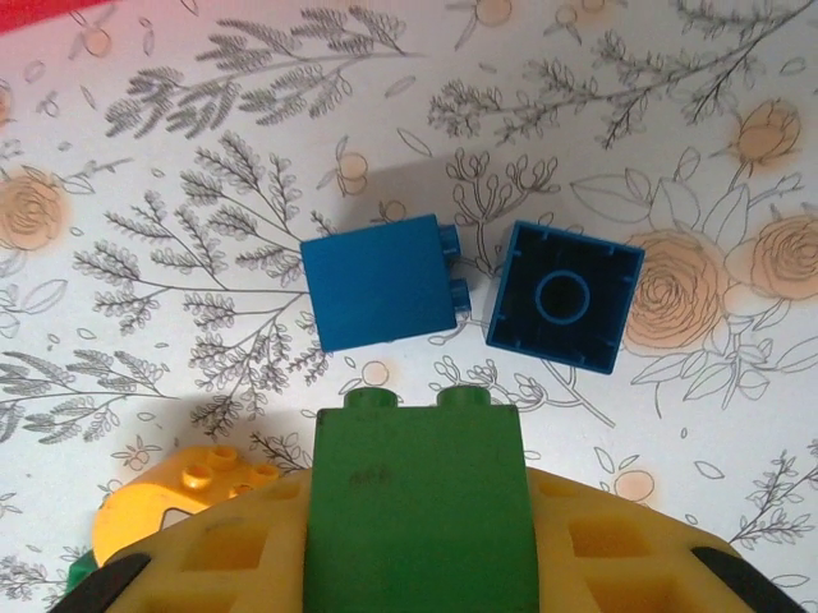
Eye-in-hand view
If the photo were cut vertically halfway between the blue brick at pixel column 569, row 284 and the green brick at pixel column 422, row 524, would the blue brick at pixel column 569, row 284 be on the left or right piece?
Right
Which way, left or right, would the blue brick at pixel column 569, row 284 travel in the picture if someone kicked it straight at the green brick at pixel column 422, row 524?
Left
